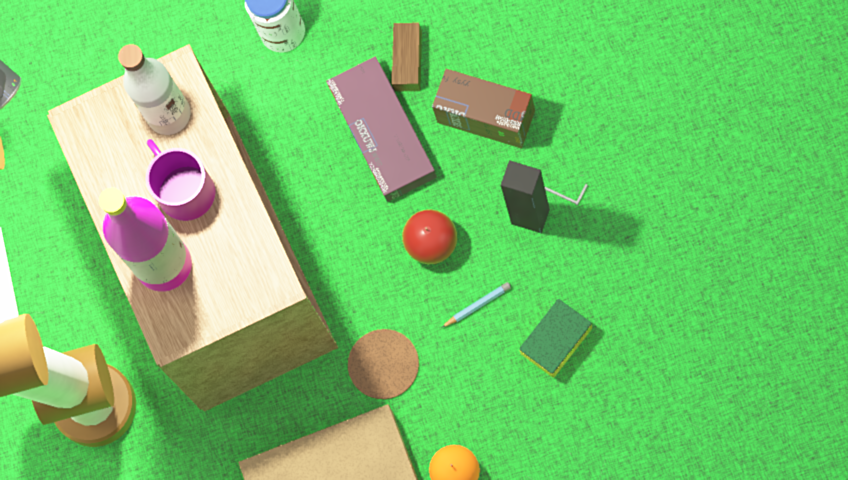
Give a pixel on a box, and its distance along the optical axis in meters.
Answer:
(483, 108), 3.541 meters

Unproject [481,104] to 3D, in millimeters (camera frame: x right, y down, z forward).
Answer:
(81, -191, 3543)

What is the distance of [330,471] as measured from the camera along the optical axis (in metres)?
3.456

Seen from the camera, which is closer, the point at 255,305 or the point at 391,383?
the point at 255,305

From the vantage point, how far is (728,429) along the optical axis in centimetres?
346.1

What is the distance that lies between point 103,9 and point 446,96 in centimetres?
55.4

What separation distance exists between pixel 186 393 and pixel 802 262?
87.4cm

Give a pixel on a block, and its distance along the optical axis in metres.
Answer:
(406, 57), 3.619 metres

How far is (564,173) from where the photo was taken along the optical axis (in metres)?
3.584

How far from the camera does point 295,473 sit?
11.353 feet

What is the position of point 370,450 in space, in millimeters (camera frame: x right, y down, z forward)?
(-73, 289, 3458)

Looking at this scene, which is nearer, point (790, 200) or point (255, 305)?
point (255, 305)

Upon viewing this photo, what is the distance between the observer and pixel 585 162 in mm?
3585

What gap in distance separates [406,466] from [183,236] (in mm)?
450

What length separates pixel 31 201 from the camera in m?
3.660

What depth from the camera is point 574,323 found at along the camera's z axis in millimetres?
3493

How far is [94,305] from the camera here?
11.837 ft

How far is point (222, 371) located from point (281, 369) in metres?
0.138
